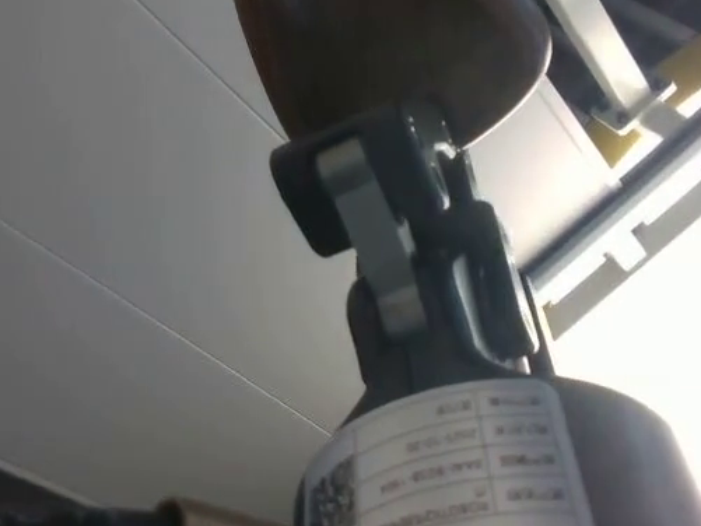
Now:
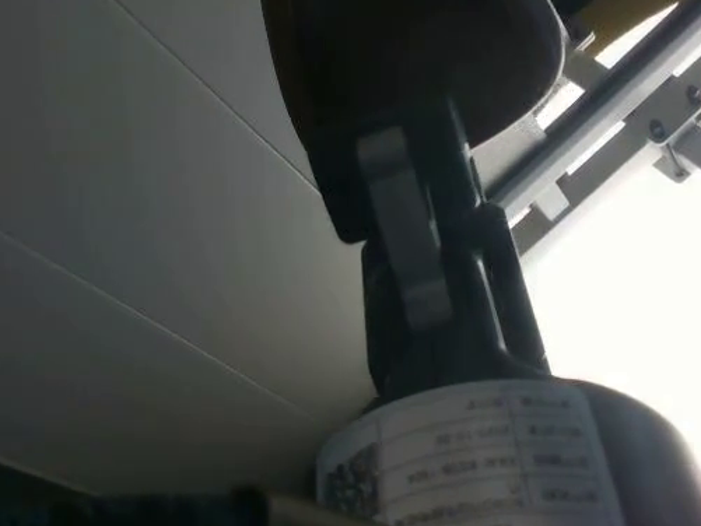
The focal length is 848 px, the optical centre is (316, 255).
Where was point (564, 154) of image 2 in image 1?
[639, 203]
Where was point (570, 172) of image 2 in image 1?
[647, 222]
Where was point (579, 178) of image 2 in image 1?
[658, 228]
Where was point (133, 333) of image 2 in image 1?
[200, 372]
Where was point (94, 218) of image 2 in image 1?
[165, 257]
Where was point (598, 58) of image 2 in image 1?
[678, 108]
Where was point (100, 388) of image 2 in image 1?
[167, 425]
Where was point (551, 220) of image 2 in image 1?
[628, 270]
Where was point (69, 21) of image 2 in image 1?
[146, 68]
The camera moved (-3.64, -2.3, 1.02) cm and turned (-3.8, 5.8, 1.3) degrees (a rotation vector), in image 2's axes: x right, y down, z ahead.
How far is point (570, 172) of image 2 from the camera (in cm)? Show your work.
Same point in image 1: (647, 222)
Lens distortion: small
With the camera's turn undone = (647, 222) rotated by (3.8, -5.8, -1.3) degrees = (551, 161)
Shift in x = 551 - 570 = -19 px
Pixels from centre = 551 - 316 = 235 px
Depth = (focal length × move right - pixels from centre × move ahead) / shift = (848 × (-3.64) - 235 × 1.02) / (-19) = (-3086.72 - 239.7) / (-19) = -3326.42 / (-19) = 175.1 cm
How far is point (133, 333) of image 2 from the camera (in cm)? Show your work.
Same point in image 1: (200, 372)
Lens distortion: small
With the camera's turn undone = (200, 372) rotated by (3.8, -5.8, -1.3) degrees = (114, 320)
Shift in x = 114 - 133 = -19 px
Pixels from centre = 114 - 316 = -202 px
Depth = (focal length × move right - pixels from centre × move ahead) / shift = (848 × (-3.64) - (-202) × 1.02) / (-19) = (-3086.72 - (-206.04)) / (-19) = -2880.68 / (-19) = 151.6 cm
